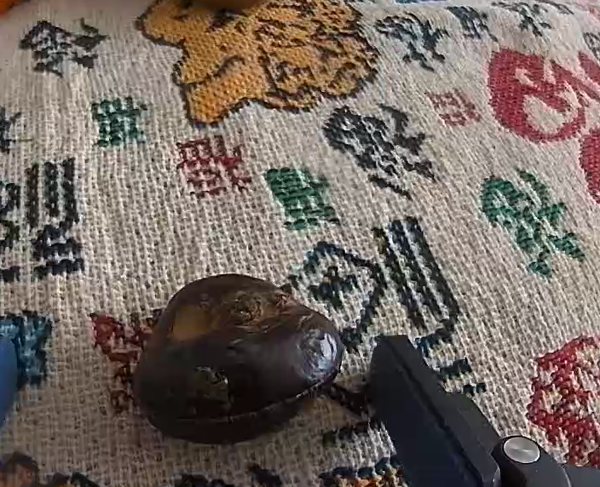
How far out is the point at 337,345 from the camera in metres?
0.10

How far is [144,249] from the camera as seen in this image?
0.13 meters

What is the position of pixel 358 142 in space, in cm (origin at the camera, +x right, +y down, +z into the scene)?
(2.0, -3.2, 16.9)

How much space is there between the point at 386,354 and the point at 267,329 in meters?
0.03

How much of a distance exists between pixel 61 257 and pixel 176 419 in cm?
5.9

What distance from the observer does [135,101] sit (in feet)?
0.53

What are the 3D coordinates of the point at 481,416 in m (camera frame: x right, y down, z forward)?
(0.034, 0.031, 0.089)

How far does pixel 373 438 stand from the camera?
0.383 feet

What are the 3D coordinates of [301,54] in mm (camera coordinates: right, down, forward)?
(2, -71, 189)

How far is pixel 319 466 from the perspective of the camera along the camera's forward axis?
0.364ft

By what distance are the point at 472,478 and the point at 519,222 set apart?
0.347 feet

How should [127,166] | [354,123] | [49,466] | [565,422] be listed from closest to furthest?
[49,466] < [565,422] < [127,166] < [354,123]

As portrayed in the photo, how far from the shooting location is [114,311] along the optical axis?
12.2 cm

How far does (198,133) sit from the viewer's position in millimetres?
159

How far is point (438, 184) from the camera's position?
0.16 meters

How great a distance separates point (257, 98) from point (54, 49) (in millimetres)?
80

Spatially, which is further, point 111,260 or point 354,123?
point 354,123

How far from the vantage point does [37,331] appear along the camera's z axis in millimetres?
114

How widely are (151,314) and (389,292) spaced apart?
6.2cm

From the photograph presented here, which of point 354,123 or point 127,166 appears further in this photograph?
point 354,123

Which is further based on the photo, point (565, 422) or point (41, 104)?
point (41, 104)

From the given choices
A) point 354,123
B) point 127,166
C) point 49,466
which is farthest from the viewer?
point 354,123

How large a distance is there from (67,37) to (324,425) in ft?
0.55
